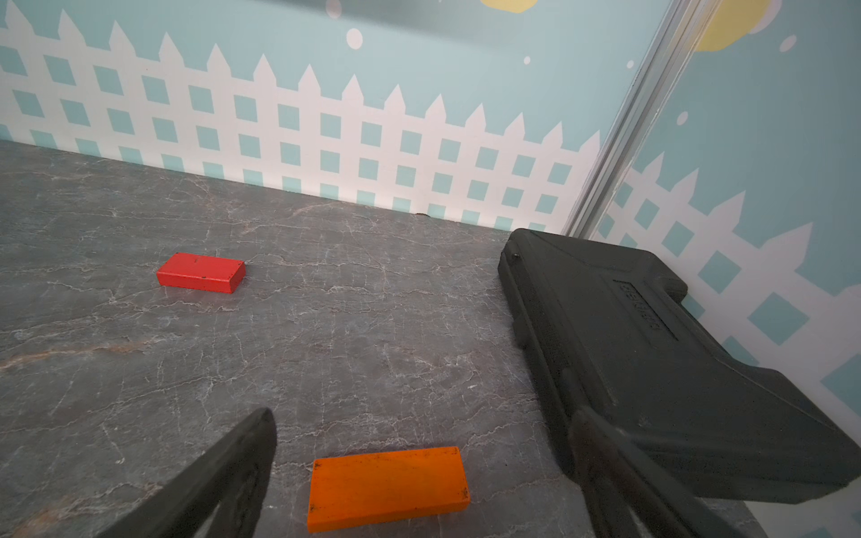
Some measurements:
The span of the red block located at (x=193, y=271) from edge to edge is 32 mm.
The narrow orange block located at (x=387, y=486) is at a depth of 170 mm.
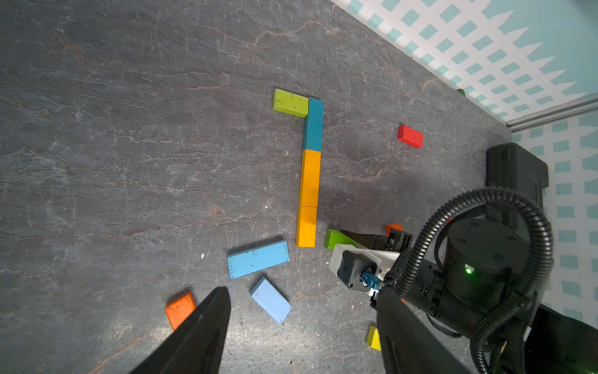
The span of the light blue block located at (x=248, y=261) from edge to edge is 30 mm.
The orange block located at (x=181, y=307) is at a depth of 255 mm.
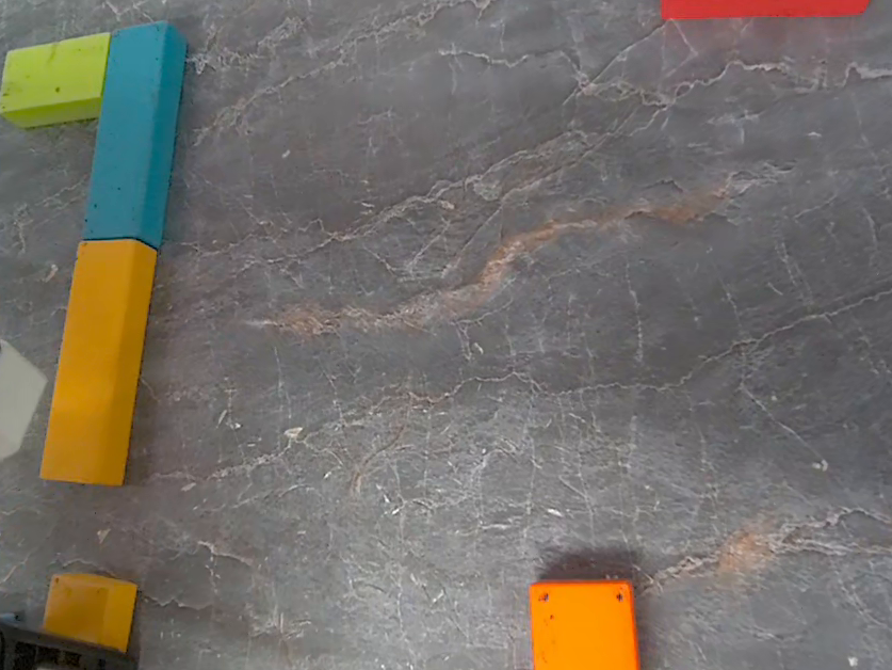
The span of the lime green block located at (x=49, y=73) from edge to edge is 34 mm.
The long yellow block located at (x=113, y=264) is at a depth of 288 mm.
